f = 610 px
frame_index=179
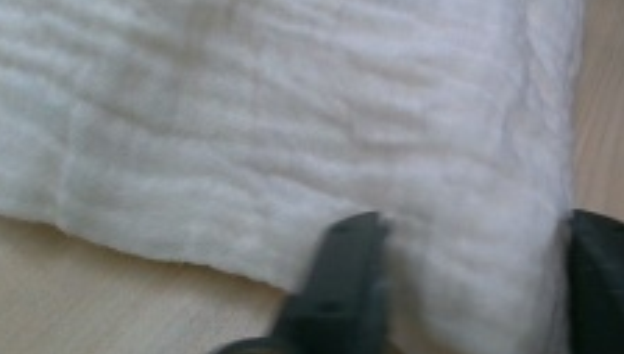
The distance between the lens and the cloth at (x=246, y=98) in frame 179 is one hundred twenty-one millimetres.
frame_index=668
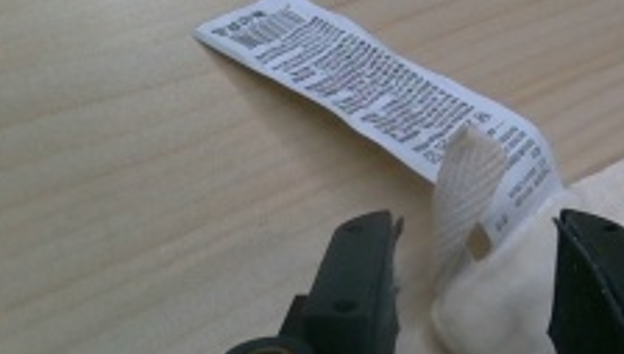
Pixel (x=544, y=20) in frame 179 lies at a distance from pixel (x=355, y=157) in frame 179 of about seventy-three millimetres.
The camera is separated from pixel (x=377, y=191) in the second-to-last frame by one hundred two millimetres.
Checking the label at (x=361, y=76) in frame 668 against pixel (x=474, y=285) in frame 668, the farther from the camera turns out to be the label at (x=361, y=76) in frame 668.
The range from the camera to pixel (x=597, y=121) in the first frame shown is one hundred sixty-five millimetres.
